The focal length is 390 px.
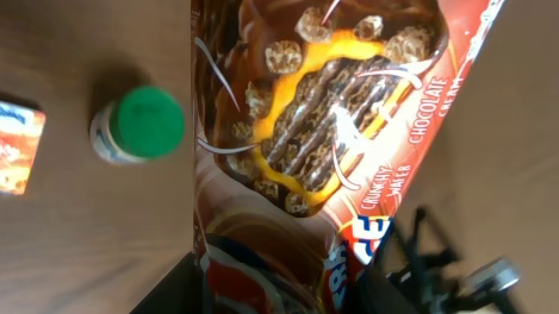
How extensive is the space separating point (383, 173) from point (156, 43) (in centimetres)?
44.5

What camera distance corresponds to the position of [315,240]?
2.64 inches

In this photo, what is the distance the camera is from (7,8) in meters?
0.350

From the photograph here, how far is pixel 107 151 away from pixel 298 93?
358 mm

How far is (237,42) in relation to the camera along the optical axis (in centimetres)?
5.7

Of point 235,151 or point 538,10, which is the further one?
point 538,10

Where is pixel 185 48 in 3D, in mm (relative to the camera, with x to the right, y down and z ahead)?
(-120, -138, 481)

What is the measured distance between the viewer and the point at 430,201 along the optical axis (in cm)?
86.6

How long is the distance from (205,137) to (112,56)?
1.332 feet

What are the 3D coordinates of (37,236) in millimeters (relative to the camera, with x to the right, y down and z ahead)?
(-223, 73, 351)

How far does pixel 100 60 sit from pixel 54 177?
0.134m

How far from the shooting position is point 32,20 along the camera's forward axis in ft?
1.195

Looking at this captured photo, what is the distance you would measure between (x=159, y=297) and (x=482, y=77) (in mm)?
1001

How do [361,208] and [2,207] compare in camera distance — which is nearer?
[361,208]

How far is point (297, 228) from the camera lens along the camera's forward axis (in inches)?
2.60

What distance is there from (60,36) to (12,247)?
0.686ft

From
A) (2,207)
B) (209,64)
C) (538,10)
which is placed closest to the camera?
(209,64)

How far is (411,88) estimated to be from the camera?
58mm

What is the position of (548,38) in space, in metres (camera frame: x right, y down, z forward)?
(0.567, -0.250, 0.811)

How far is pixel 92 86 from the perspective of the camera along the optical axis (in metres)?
0.398

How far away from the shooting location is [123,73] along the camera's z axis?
0.423 meters

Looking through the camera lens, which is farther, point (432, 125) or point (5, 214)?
point (5, 214)

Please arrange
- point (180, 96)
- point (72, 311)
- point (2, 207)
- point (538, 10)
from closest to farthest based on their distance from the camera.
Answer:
point (2, 207), point (72, 311), point (180, 96), point (538, 10)
